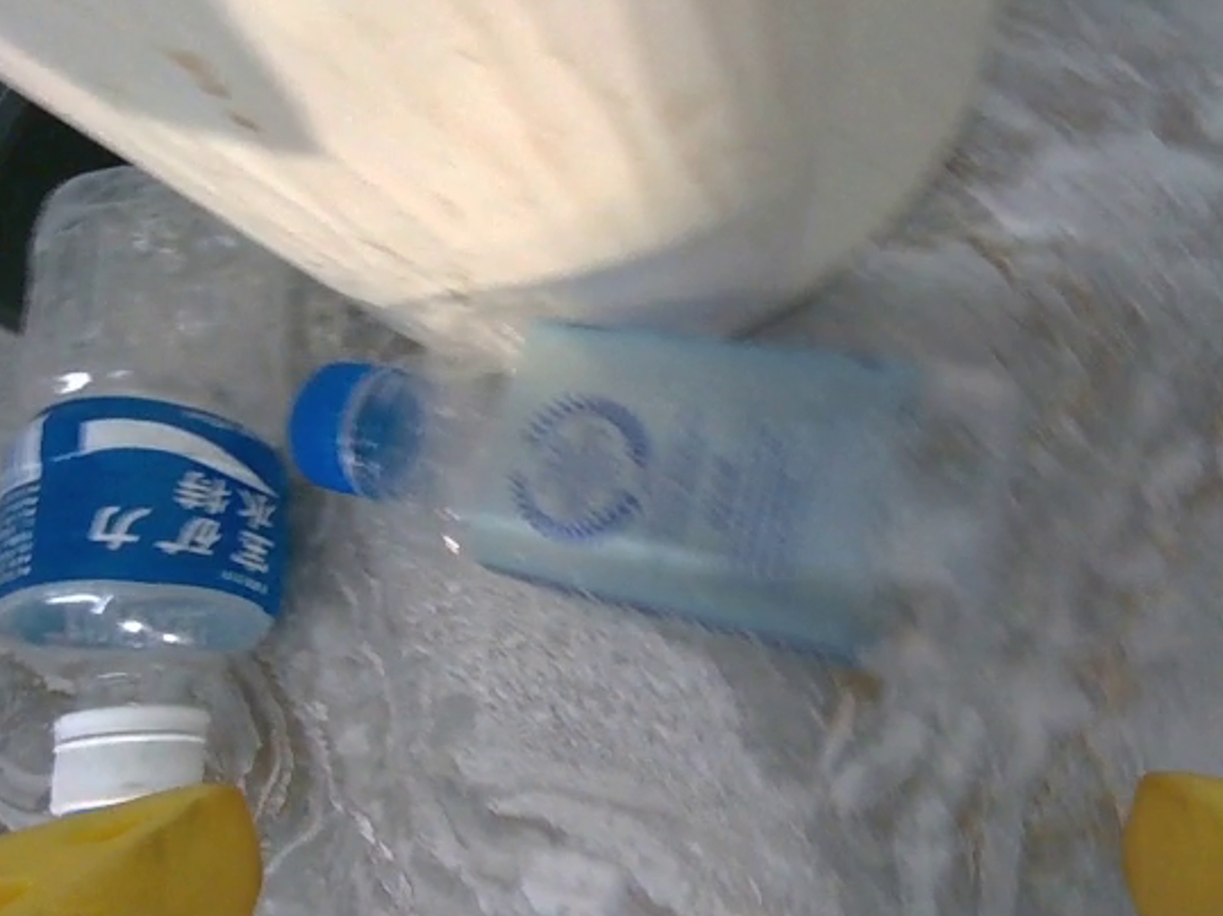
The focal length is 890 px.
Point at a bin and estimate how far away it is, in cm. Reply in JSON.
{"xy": [521, 103], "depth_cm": 14.4}
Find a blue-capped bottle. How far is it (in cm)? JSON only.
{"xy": [689, 487], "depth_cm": 15.8}
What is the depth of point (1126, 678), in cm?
18.0
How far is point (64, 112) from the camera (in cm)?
14.8
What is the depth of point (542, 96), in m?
0.143
